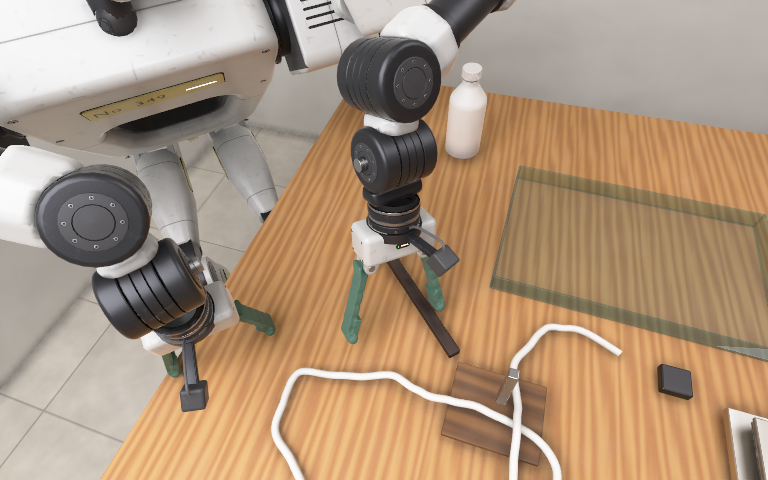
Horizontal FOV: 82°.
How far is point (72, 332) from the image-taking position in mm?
1482

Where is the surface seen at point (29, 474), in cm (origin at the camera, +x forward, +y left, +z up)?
(121.8, 97.2, -64.3)

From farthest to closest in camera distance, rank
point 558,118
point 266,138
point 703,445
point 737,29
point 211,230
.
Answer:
1. point 266,138
2. point 211,230
3. point 737,29
4. point 558,118
5. point 703,445

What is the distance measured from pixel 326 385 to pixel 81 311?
1332 mm

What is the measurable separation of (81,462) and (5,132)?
1.01 metres

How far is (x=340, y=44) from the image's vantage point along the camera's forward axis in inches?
27.93

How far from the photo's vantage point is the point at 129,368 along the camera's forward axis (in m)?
1.40

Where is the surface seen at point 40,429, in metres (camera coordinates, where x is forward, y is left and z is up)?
(1.291, 0.999, -0.551)

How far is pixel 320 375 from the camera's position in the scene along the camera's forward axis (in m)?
0.61

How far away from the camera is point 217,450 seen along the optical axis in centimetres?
56.6

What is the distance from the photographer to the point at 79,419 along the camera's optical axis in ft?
4.28

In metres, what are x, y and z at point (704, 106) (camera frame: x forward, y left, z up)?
(1.399, -1.010, 0.421)

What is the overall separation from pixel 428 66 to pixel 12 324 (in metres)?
1.56

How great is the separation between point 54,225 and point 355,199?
0.53 m

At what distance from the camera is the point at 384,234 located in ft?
1.70

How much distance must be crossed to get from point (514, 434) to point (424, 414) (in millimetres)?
115

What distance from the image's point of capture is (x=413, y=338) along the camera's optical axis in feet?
2.14

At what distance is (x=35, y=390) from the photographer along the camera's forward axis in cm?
136.3

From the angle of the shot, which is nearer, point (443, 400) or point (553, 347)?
point (443, 400)

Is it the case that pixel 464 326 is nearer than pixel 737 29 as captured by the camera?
Yes

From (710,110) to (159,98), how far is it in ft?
5.13

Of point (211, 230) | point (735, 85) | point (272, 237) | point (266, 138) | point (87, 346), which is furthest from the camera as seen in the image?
point (266, 138)

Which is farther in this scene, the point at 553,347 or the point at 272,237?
the point at 272,237
